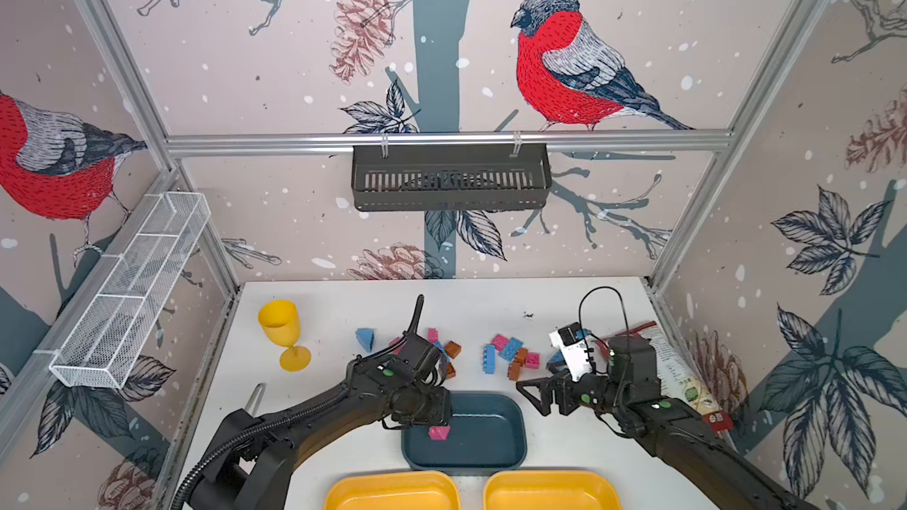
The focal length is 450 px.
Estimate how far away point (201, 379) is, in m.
1.115
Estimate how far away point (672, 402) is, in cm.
63.0
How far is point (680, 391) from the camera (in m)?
0.984
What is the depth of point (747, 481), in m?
0.490
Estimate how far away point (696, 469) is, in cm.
54.2
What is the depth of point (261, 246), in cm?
120.8
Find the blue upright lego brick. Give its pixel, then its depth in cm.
(490, 358), 106.2 cm
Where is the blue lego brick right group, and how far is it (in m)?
(513, 345), 1.106 m
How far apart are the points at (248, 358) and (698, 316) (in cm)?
111.9
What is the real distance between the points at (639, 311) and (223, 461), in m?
1.092
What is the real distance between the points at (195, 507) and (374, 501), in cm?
42.8
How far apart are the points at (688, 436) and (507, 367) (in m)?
0.513
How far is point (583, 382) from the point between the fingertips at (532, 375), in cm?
11.8
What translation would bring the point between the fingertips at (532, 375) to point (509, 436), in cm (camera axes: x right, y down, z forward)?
-2.7, 13.8, 8.9
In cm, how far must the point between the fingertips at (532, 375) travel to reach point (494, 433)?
17.6
